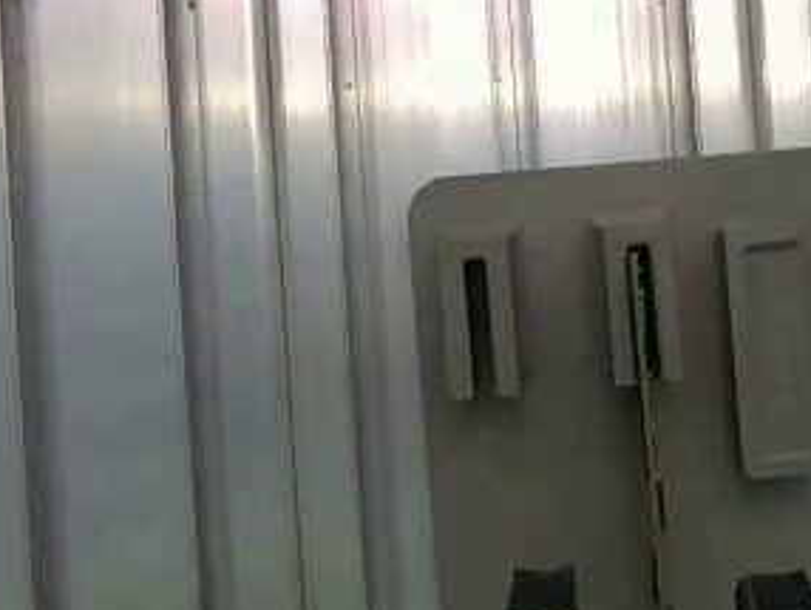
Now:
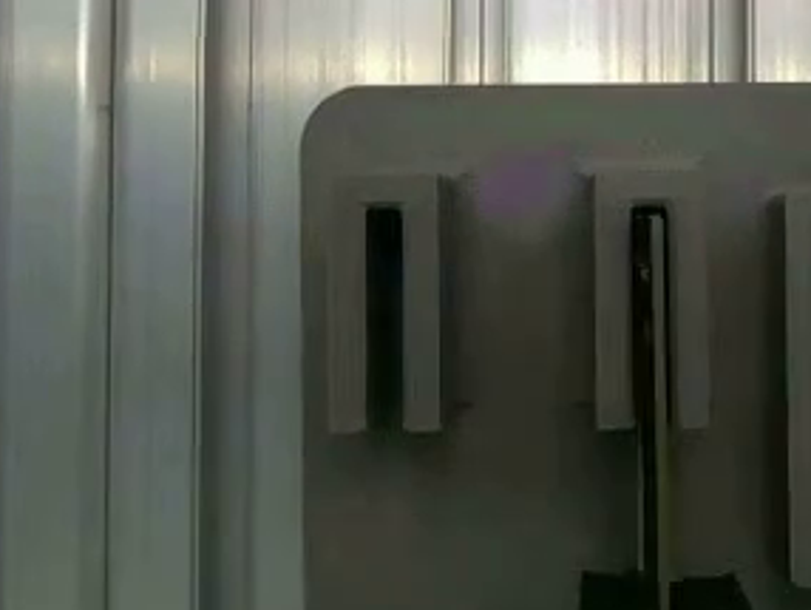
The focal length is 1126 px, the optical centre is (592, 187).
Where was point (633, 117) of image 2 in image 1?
[623, 183]
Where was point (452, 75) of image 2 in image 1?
[501, 160]
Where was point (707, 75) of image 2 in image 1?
[670, 149]
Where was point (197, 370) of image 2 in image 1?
[347, 368]
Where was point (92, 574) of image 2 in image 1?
[288, 507]
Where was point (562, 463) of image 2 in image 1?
[593, 410]
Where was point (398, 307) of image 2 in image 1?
[485, 317]
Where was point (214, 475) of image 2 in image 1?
[363, 436]
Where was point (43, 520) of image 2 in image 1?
[254, 474]
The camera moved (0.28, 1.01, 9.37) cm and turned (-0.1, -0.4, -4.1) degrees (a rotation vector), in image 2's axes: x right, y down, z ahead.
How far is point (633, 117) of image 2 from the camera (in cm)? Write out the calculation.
Match in image 1: (623, 183)
Lens distortion: small
With the camera's turn undone = (623, 183) rotated by (0.1, 0.4, 4.1) degrees = (631, 184)
Parallax in y = 184 - 117 = 67 px
Pixels from centre = 184 - 187 = -3 px
Depth = (focal length * move down - pixels from centre * move ahead) / parallax = (1126 * 1.01 - (-3) * 9.37) / 67 = (1137.26 - (-28.11)) / 67 = 1165.37 / 67 = 17.4 cm
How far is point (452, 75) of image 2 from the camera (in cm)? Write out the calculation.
Match in image 1: (501, 160)
Lens distortion: small
With the camera's turn undone = (501, 160) rotated by (0.1, 0.4, 4.1) degrees = (511, 152)
Parallax in y = 152 - 75 = 77 px
Pixels from centre = 152 - 187 = -35 px
Depth = (focal length * move down - pixels from centre * move ahead) / parallax = (1126 * 1.01 - (-35) * 9.37) / 77 = (1137.26 - (-327.95)) / 77 = 1465.21 / 77 = 19.0 cm
